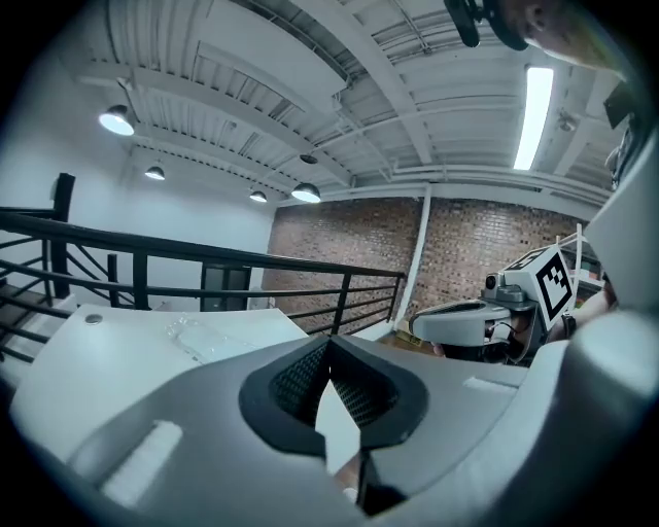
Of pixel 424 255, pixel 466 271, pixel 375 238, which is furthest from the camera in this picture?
pixel 375 238

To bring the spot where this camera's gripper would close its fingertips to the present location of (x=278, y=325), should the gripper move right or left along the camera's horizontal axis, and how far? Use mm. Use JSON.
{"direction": "left", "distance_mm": 212}

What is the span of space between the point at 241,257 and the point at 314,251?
3608mm

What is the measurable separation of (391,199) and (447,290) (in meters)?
1.99

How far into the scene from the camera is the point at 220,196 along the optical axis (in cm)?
461.5

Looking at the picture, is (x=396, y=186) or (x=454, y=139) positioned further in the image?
(x=396, y=186)

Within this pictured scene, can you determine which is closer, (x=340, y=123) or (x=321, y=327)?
(x=321, y=327)

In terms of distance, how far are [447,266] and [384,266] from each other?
3.649ft

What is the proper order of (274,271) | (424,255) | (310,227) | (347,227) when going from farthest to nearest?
(274,271) → (310,227) → (347,227) → (424,255)

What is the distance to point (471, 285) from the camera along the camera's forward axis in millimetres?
1831

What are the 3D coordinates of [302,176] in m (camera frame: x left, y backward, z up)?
(0.844, -4.292, 2.476)

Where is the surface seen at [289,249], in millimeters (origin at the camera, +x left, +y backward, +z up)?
(1396, -5239, 331)

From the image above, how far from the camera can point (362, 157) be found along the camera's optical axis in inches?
109.16

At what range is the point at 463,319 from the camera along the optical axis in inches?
4.60

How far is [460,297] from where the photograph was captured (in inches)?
75.28

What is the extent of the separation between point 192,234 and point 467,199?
7.26m

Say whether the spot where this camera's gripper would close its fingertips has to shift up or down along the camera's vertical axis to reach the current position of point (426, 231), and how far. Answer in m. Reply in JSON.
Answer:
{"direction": "up", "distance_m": 0.533}

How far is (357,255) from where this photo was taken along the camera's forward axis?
3.33m

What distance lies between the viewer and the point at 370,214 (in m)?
3.21

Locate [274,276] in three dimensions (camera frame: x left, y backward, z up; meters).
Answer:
(2.173, -5.811, -0.667)

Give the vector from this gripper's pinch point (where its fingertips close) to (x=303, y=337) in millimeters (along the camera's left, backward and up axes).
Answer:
(108, -423, -234)

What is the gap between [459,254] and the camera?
1994mm

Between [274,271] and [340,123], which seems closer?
[340,123]

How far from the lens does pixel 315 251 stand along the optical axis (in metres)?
4.30

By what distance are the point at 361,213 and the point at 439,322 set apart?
136.25 inches

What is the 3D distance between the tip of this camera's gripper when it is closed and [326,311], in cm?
127.5

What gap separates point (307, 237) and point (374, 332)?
132.29 inches
